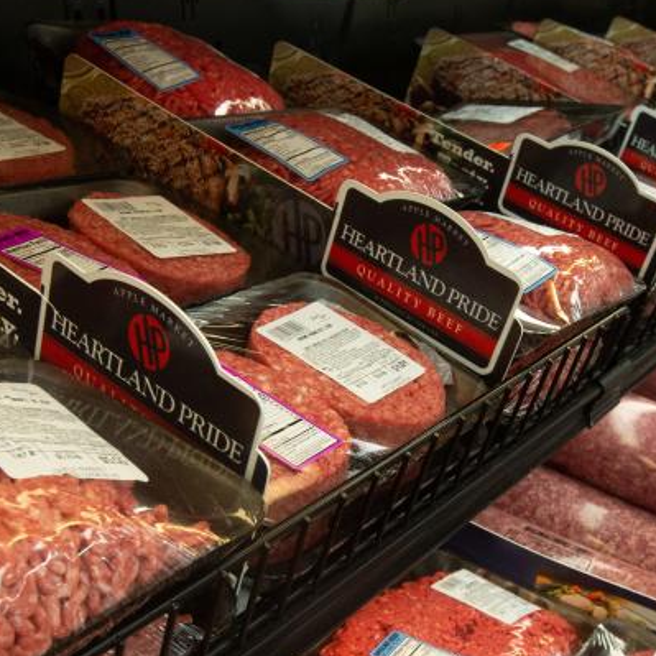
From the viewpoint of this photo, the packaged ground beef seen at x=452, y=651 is 75.7 cm away.
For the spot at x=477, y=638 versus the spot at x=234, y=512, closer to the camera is the spot at x=234, y=512.
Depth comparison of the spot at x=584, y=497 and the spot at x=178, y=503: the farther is the spot at x=584, y=497.
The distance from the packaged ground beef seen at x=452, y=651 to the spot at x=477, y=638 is 2.0 cm.
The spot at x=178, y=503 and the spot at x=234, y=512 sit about 1.9 cm from each other.
